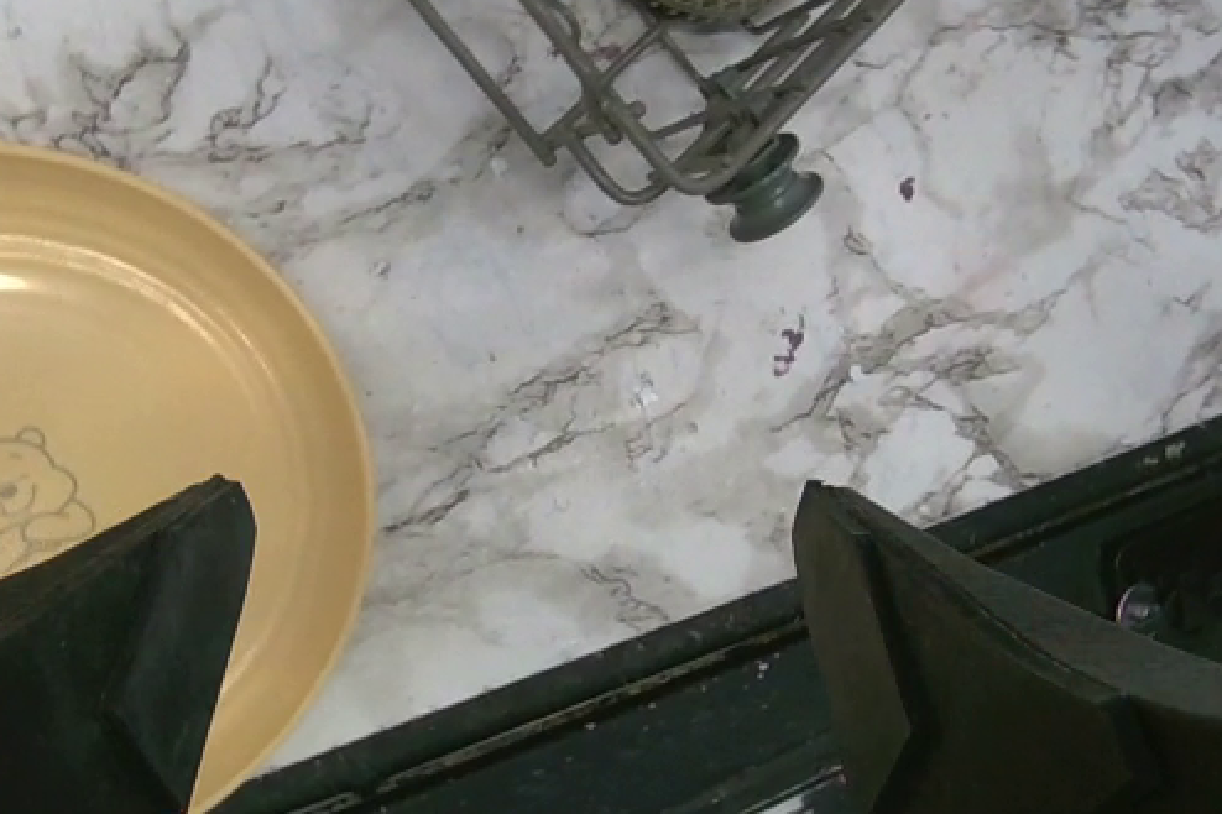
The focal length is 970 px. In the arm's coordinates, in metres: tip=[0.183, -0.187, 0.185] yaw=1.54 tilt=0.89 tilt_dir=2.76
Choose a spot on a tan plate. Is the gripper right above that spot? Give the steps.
Tan plate: pixel (21, 347)
Going straight down, the gripper lands at: (342, 421)
Gap right in the image: about -0.087 m
Gap up in the image: about 0.021 m
Image right, in the arm's axes = (cos(yaw), sin(yaw)) = (cos(1.54), sin(1.54)) = (0.031, 1.000)
Image up, in the arm's axes = (-sin(yaw), cos(yaw)) = (-1.000, 0.031)
Move = gap right * image right + gap up * image up = -0.087 * (0.031, 1.000) + 0.021 * (-1.000, 0.031) = (-0.024, -0.086) m
New position = tip + move = (0.183, -0.187) + (-0.024, -0.086) = (0.159, -0.273) m
Length of the move = sqrt((-0.024)^2 + (-0.086)^2) = 0.089 m
Lined up (within 0.02 m)? 0.089 >= 0.02, so no
